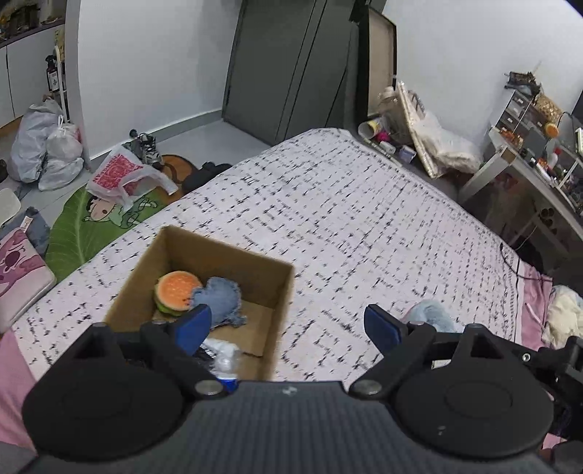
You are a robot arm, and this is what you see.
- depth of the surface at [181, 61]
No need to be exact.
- 105 cm
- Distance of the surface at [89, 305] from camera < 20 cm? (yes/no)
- no
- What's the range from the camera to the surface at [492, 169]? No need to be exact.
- 58 cm
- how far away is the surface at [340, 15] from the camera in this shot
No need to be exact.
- 87 cm
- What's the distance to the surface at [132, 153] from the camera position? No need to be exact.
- 98 cm
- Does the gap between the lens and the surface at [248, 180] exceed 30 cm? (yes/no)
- yes
